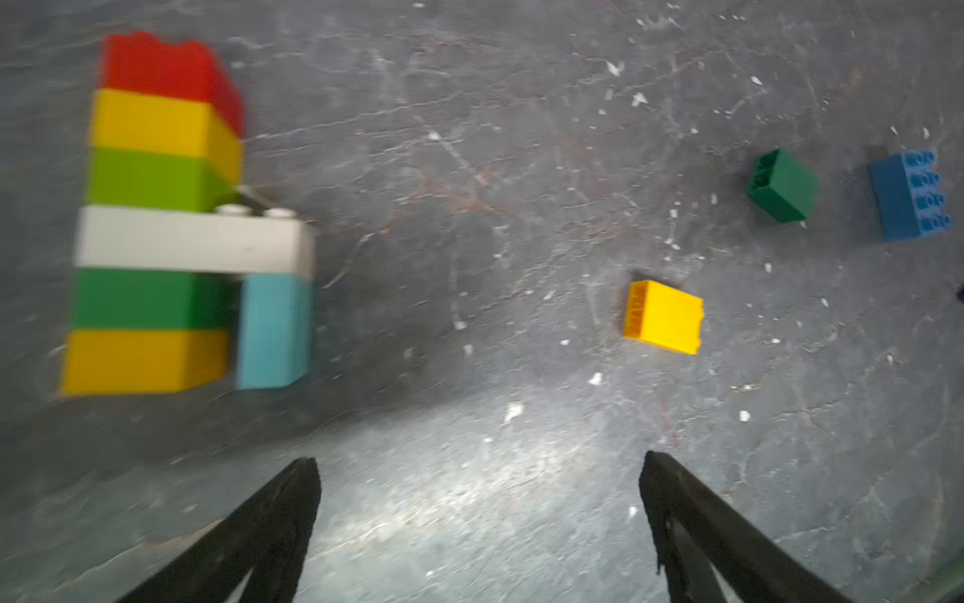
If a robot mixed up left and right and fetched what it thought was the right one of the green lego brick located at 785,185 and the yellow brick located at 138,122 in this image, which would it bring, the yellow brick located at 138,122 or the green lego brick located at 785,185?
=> The yellow brick.
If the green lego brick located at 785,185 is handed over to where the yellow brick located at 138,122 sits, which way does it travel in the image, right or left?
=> Left.
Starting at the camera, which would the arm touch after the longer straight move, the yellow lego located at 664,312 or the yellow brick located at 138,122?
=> The yellow lego.
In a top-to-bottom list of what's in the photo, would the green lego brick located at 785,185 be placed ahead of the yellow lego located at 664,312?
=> Yes.
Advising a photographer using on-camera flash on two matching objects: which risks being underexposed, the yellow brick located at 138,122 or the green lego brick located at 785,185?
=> The green lego brick.
